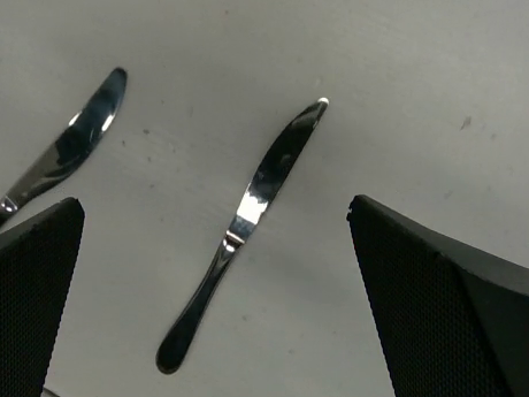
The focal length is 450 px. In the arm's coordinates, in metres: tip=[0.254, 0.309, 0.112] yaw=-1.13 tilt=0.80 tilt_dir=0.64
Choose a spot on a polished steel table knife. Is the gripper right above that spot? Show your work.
Polished steel table knife: at (282, 155)
Going straight down, the gripper lands at: (256, 160)
Error right in the image ≈ 0.015 m
Error up in the image ≈ 0.003 m
Image right, in the arm's axes = (cos(yaw), sin(yaw)) = (cos(-1.13), sin(-1.13)) = (0.427, -0.904)
Image up, in the arm's axes = (-sin(yaw), cos(yaw)) = (0.904, 0.427)
Move = error right · image right + error up · image up = 0.015 · (0.427, -0.904) + 0.003 · (0.904, 0.427) = (0.009, -0.012) m
New position = tip + move = (0.254, 0.309) + (0.009, -0.012) = (0.263, 0.297) m
Length of the move = √(0.009² + (-0.012)²) = 0.015 m
Lined up (within 0.02 m)? 0.015 < 0.02, so yes
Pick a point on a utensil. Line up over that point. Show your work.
Utensil: at (64, 155)
Going straight down, the gripper lands at: (256, 160)
Error right in the image ≈ -0.113 m
Error up in the image ≈ 0.000 m
Image right, in the arm's axes = (cos(yaw), sin(yaw)) = (cos(-1.13), sin(-1.13)) = (0.427, -0.904)
Image up, in the arm's axes = (-sin(yaw), cos(yaw)) = (0.904, 0.427)
Move = error right · image right + error up · image up = -0.113 · (0.427, -0.904) + 0.000 · (0.904, 0.427) = (-0.048, 0.102) m
New position = tip + move = (0.254, 0.309) + (-0.048, 0.102) = (0.206, 0.411) m
Length of the move = √((-0.048)² + 0.102²) = 0.113 m
Lined up already (within 0.02 m)? 0.113 ≥ 0.02, so no
